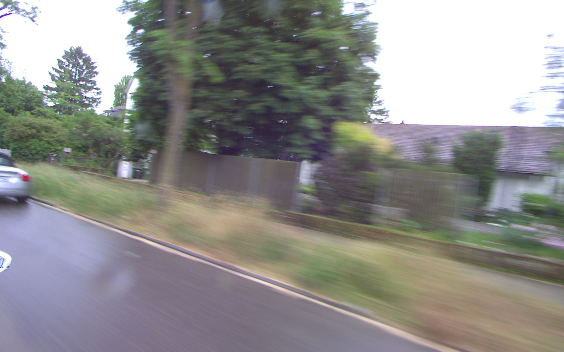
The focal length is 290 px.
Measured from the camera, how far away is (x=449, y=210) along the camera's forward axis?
25.4ft

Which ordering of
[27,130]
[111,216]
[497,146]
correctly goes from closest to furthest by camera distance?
[111,216]
[497,146]
[27,130]

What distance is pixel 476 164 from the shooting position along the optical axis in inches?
657

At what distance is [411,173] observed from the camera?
7778 mm

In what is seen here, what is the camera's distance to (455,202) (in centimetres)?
727

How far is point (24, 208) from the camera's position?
7737mm

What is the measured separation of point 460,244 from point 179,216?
6.55 metres

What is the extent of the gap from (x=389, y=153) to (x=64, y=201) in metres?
10.4

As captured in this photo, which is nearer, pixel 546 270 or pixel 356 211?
pixel 546 270

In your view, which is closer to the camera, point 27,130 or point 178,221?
point 178,221

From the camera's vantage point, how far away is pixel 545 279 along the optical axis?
236 inches

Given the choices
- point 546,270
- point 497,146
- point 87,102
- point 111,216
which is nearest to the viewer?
point 546,270

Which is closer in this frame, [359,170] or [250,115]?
[359,170]

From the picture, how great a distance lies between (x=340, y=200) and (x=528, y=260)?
4.40 m

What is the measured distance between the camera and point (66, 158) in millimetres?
23674

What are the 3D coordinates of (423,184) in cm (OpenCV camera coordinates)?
(366, 1, 758)

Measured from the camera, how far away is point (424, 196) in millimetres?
8577

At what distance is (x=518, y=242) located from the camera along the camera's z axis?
6891mm

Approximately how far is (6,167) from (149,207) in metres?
4.17

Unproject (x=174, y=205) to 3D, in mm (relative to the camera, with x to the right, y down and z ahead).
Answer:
(-2699, 522, 7192)

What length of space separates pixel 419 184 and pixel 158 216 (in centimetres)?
696

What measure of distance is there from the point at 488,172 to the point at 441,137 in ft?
24.2

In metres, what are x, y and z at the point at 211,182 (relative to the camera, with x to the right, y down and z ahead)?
(-2.82, -0.07, 11.43)
